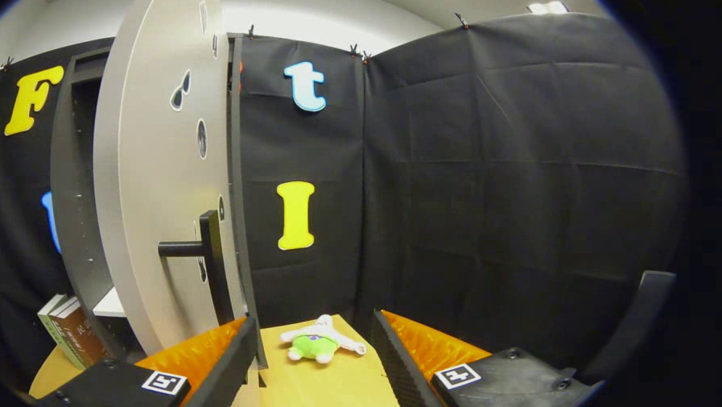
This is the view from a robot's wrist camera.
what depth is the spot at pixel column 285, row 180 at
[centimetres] I'd estimate 107.5 cm.
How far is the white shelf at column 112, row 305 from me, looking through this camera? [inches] 12.5 in or so.
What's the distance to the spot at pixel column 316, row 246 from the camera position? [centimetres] The spot at pixel column 316, row 246 sits about 120.8 cm away.
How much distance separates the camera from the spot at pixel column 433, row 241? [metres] The camera is 1.034 m from the spot at pixel column 433, row 241.
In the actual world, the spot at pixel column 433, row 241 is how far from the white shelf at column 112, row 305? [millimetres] My estimate is 1070 mm.
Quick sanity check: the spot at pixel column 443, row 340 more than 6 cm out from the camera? yep
